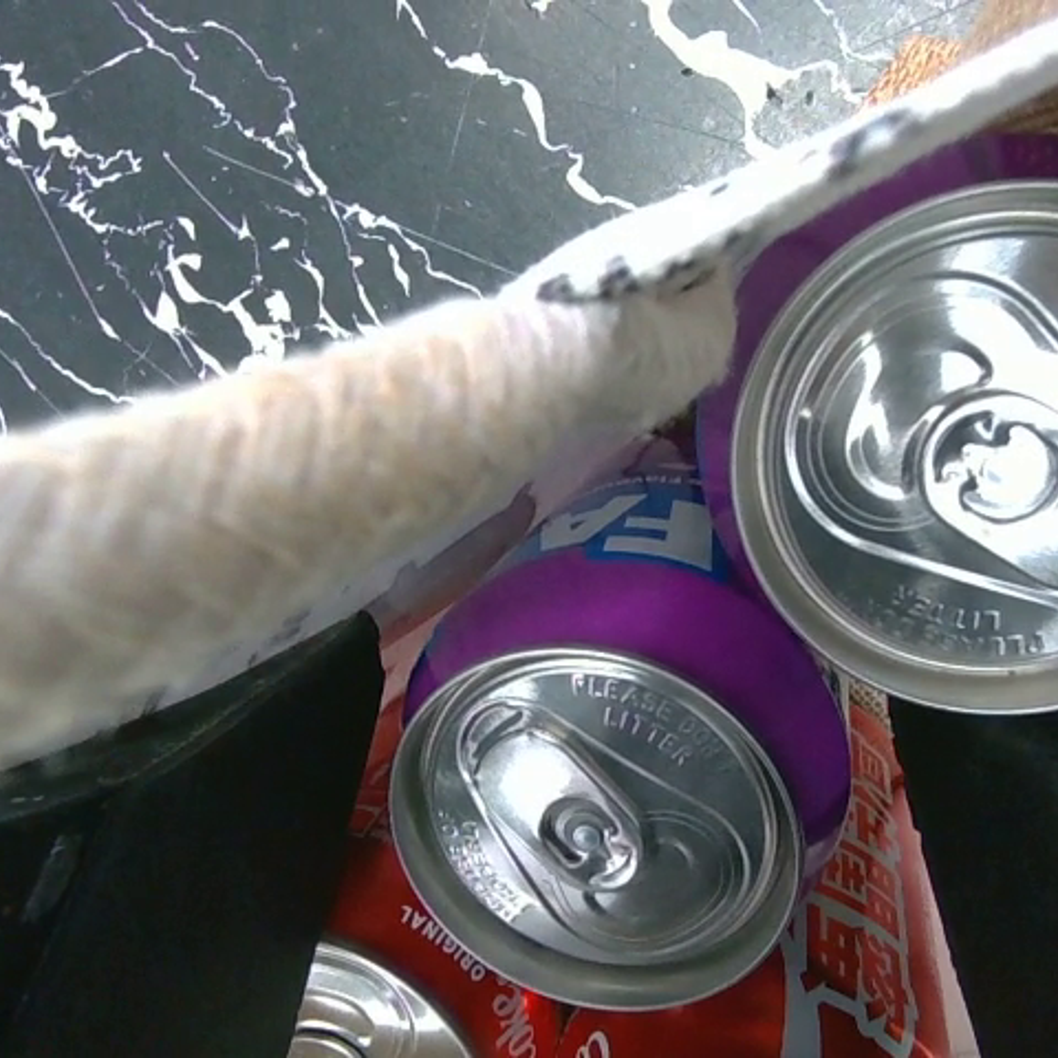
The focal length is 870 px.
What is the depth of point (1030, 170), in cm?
8.3
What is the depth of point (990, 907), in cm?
10.3
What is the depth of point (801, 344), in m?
0.089
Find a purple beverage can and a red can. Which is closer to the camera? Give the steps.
Purple beverage can: at (624, 770), depth ≈ 10.5 cm
Red can: at (845, 990), depth ≈ 12.7 cm
Comparison: 10.5 < 12.7
Closer to the camera: purple beverage can
